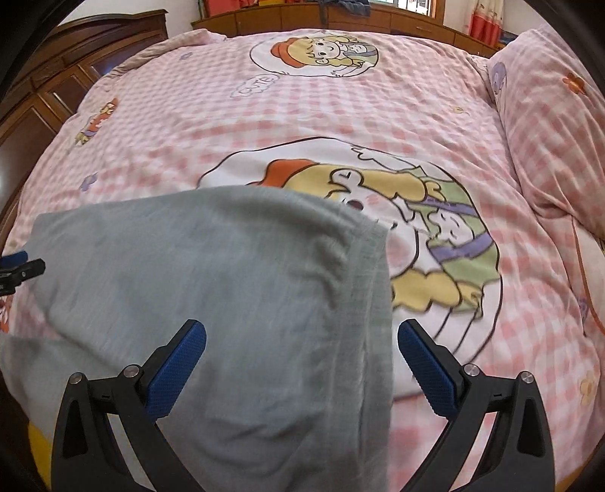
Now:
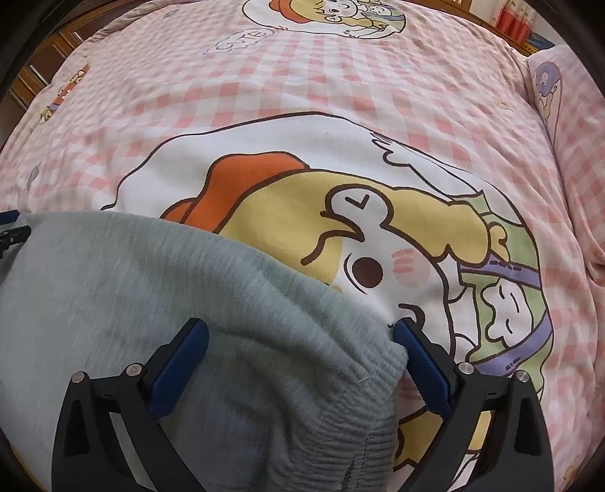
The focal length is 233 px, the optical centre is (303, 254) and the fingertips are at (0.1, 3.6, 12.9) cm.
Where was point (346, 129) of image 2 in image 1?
[336, 145]
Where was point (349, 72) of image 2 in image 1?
[337, 108]
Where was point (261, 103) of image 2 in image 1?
[286, 133]
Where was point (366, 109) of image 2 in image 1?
[348, 132]
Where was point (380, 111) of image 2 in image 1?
[356, 131]
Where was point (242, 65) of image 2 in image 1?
[266, 107]
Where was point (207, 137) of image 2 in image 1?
[258, 152]
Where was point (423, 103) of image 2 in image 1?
[385, 123]
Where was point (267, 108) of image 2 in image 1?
[290, 136]
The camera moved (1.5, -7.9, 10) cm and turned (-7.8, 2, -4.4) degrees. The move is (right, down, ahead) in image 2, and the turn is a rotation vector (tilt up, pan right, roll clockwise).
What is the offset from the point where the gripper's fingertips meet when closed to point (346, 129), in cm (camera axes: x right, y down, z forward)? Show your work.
Same point in image 1: (336, 145)
Lens distortion: too large to triangulate
Depth ≈ 13.6 cm
Right of the camera ≈ 2.8 cm
Down from the camera ≈ -8.2 cm
Offset = (right, down, depth) - fingertips = (2.8, -8.2, 13.6) - (0.1, 3.6, 12.9) = (2.7, -11.8, 0.7) cm
Is that point where the fingertips would close? no
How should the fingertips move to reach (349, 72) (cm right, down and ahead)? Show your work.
Same point in image 1: (337, 108)
Lens distortion: too large to triangulate
Depth ≈ 18.6 cm
Right of the camera ≈ 4.8 cm
Down from the camera ≈ -19.0 cm
Offset = (right, down, depth) - fingertips = (4.8, -19.0, 18.6) - (0.1, 3.6, 12.9) = (4.7, -22.6, 5.7) cm
Is that point where the fingertips would close? no
